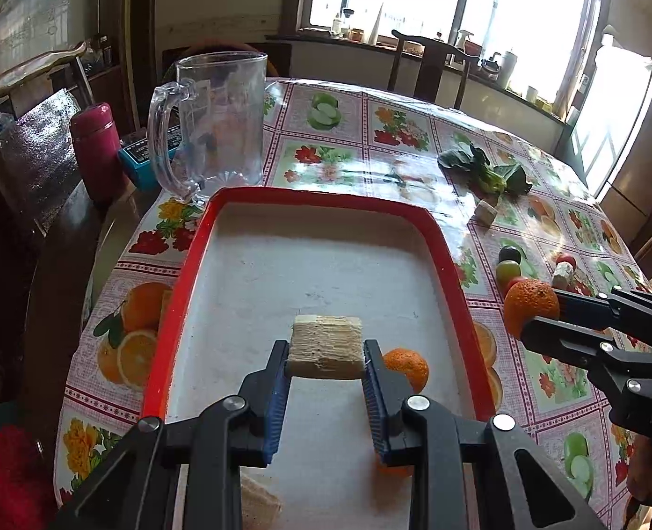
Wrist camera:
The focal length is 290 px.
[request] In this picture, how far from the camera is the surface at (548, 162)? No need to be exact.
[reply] 485 mm
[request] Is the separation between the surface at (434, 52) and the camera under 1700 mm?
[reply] yes
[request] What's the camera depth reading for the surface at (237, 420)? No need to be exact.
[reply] 71 mm
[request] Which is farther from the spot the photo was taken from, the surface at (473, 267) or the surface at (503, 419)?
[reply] the surface at (473, 267)
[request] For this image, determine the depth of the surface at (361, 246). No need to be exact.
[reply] 258 mm
